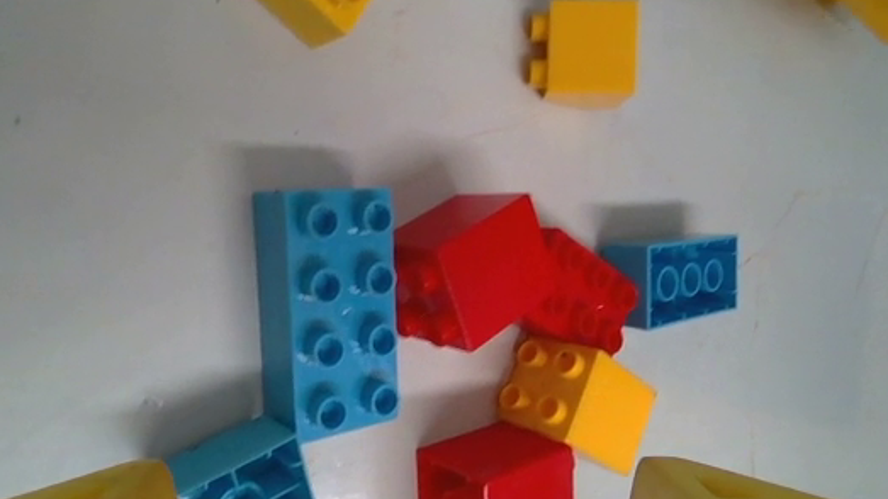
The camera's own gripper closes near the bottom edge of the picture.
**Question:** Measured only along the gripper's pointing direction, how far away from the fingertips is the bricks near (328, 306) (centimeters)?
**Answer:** I'd say 7.6 centimeters.

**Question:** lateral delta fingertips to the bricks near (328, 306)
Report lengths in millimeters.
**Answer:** 18 millimeters to the left to line up with the bricks near (328, 306).

